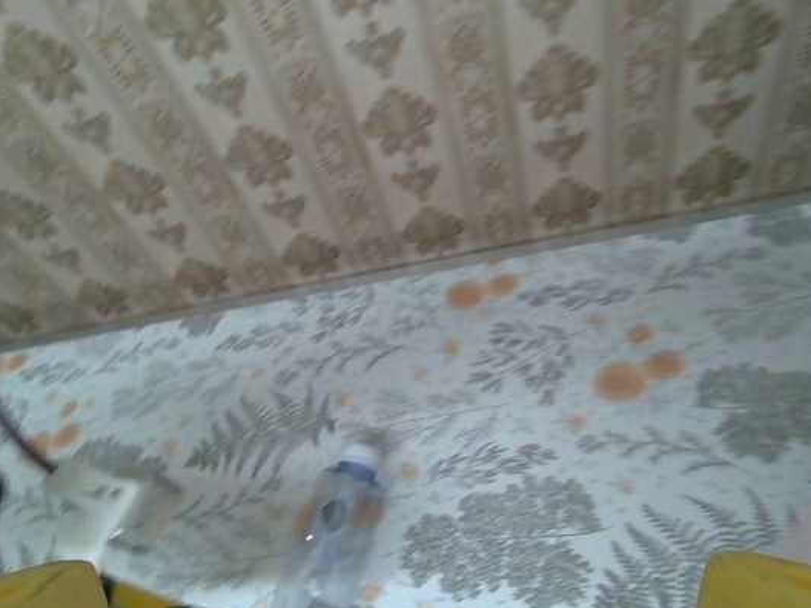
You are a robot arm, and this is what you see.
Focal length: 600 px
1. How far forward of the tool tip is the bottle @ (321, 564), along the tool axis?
11.7 in along the approach axis.
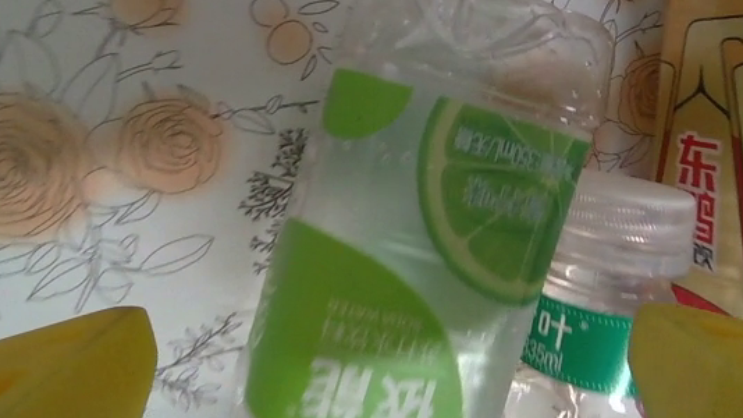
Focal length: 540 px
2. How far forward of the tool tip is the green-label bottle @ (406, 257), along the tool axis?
0.5 in along the approach axis.
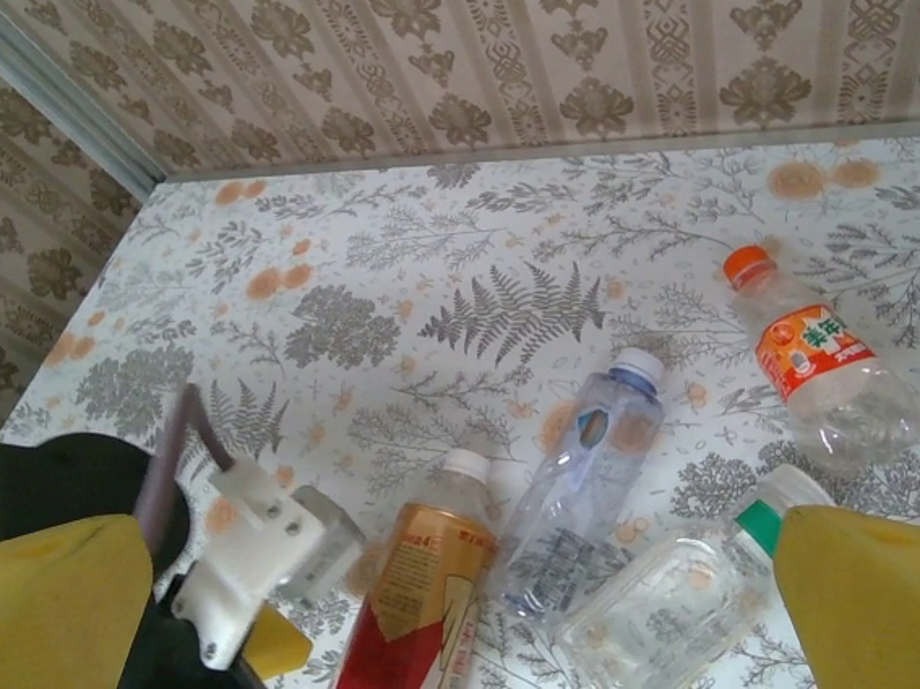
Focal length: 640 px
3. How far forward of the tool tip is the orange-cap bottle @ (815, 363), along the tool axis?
9.3 in along the approach axis.
